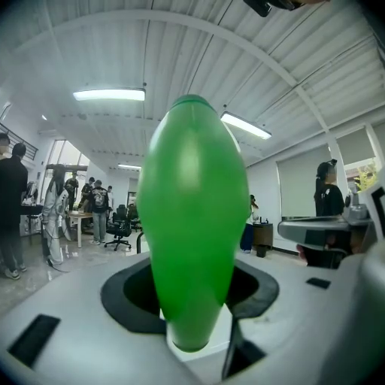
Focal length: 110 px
Q1. How much more remote from the camera is the surface at (107, 128) than the surface at (207, 155)? Roughly is fine. Use a full sentence.
A1. Seen from the camera, the surface at (107, 128) lies further off than the surface at (207, 155) by about 2.2 meters.

Q2. Give me the depth of the surface at (99, 125). Roughly is fine. Tell me briefly.
A2. The surface at (99, 125) sits 2.1 meters from the camera.

Q3. Is the cleaner bottle at (193, 225) less than 0.1 meters away from where the picture was taken? True or false?
A3. true

